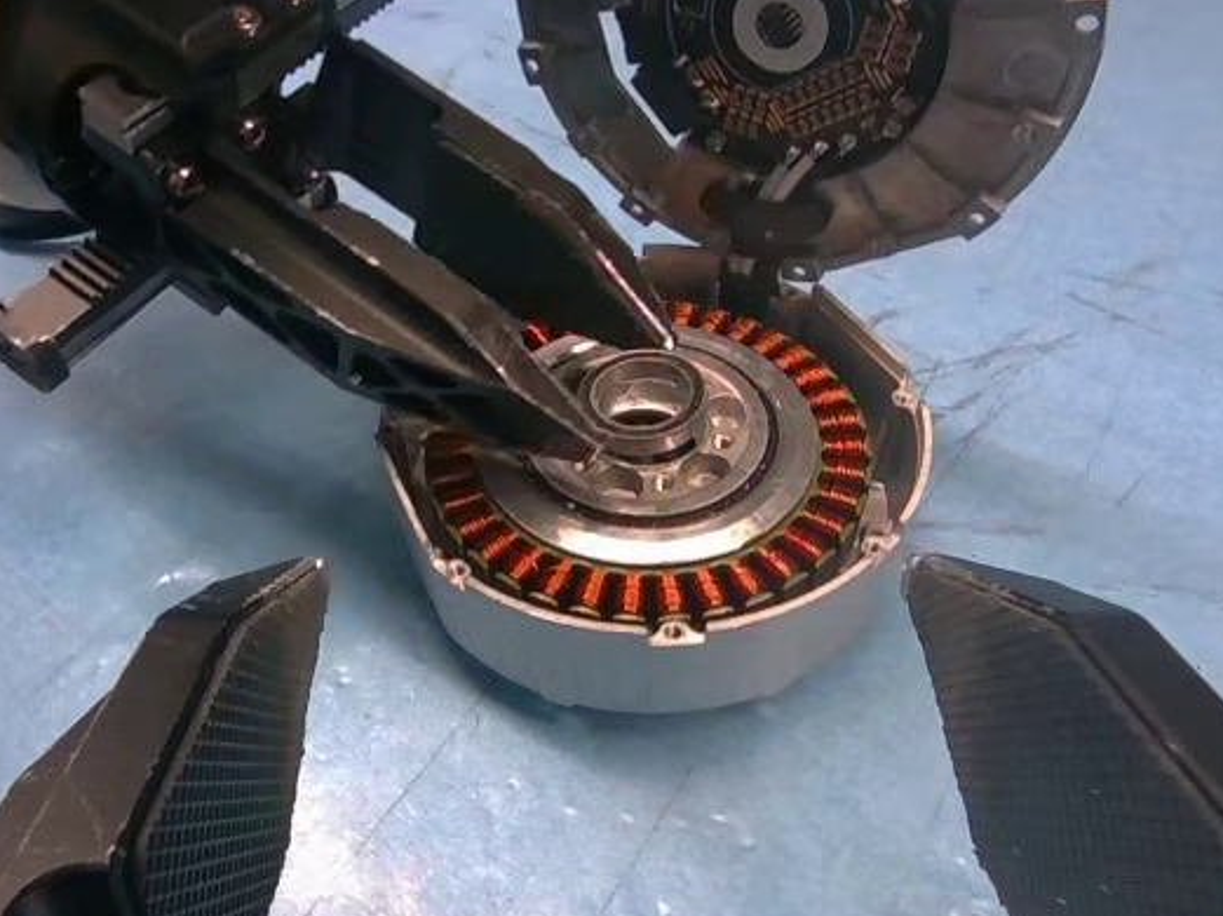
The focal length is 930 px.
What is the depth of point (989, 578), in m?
0.092
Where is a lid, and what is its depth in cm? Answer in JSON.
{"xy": [853, 83], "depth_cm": 15.3}
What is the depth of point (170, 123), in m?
0.140
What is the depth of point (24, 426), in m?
0.219
